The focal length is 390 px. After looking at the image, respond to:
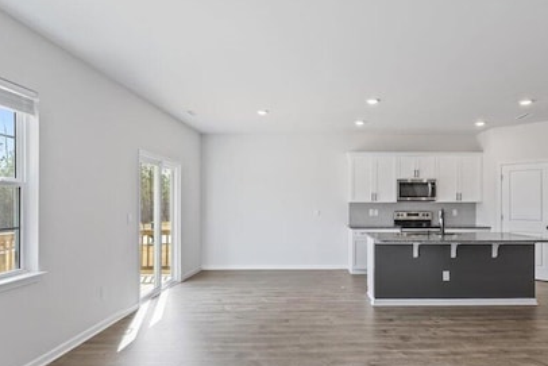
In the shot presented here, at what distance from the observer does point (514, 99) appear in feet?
15.5

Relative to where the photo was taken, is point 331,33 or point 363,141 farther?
point 363,141

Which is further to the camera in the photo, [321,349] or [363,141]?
[363,141]

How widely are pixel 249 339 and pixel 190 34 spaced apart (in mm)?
2749

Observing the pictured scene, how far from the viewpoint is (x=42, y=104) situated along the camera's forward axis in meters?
3.43

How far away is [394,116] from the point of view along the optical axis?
235 inches

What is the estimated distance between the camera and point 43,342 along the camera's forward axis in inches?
130

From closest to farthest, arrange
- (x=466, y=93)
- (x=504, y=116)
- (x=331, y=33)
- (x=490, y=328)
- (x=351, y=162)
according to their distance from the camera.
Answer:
(x=331, y=33), (x=490, y=328), (x=466, y=93), (x=504, y=116), (x=351, y=162)

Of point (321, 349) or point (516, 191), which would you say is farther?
point (516, 191)

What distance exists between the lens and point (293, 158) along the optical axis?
24.9 feet

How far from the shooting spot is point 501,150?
21.4 ft

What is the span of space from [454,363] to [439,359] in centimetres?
13

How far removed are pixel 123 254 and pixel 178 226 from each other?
6.25ft

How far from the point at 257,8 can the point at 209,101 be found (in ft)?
8.69

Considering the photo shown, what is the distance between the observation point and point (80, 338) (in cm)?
377

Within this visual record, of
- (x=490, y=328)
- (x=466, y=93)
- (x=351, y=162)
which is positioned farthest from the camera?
(x=351, y=162)

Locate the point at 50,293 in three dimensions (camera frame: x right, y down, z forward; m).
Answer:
(-1.83, 0.94, 3.42)

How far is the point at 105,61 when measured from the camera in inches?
155

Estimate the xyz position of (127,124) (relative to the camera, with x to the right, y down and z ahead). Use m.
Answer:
(-1.68, -0.66, 4.83)

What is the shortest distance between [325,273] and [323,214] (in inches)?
46.2

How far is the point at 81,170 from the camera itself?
391 cm

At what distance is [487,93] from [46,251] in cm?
494

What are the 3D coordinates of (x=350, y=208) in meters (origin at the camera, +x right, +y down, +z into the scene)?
(1.53, 0.51, 7.43)
